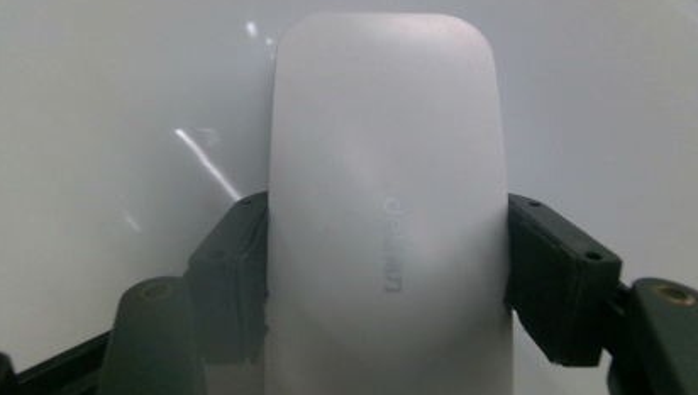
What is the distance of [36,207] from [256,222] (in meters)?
0.088

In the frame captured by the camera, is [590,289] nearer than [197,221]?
Yes

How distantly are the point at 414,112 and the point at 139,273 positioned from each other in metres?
0.098

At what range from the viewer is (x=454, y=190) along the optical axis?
8.9 centimetres

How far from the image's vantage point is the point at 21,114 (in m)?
0.123

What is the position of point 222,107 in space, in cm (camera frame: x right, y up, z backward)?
(-4.4, 3.1, -12.8)

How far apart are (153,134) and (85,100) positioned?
26 mm

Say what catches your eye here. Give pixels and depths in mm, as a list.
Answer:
- white rounded plastic eraser block [387,221]: 86 mm

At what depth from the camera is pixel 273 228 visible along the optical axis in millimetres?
88

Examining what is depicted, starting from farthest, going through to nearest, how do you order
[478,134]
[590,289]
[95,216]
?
[95,216] > [478,134] > [590,289]

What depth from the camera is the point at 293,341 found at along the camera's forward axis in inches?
3.38

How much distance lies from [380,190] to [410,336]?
0.113 feet

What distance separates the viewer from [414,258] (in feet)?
0.281

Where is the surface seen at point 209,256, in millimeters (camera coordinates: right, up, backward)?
(-27, -11, -71)

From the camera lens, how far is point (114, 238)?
0.118 m

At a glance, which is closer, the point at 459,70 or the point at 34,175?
the point at 459,70

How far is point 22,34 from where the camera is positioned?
12.7 cm

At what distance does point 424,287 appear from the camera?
0.279ft
